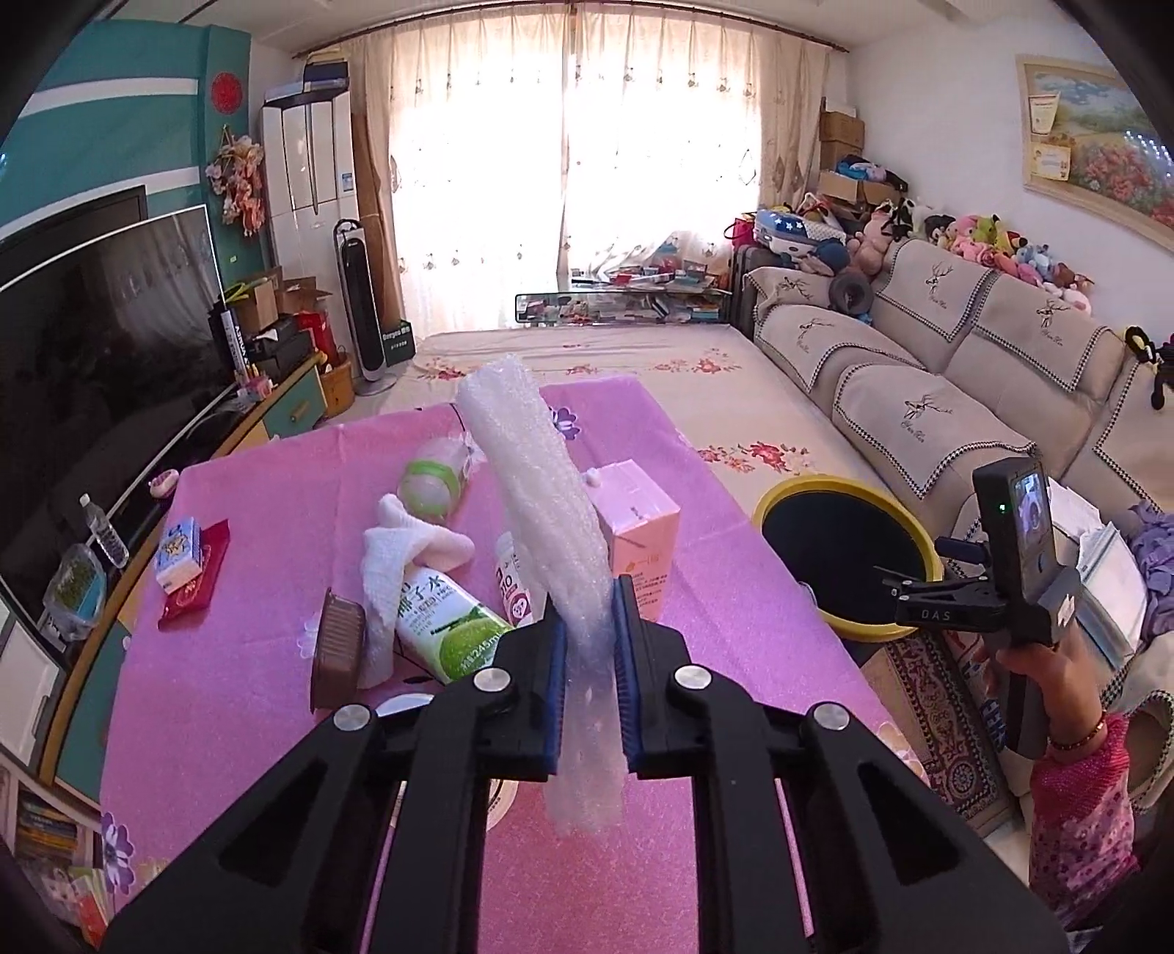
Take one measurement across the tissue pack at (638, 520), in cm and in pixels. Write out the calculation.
Real span ≈ 7.9 cm
Endpoints: (620, 461), (663, 596)
Apparent span = √((663 - 620)² + (596 - 461)²) = 142 px
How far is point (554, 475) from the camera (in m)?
0.12
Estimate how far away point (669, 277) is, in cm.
242.5
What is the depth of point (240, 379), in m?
1.44
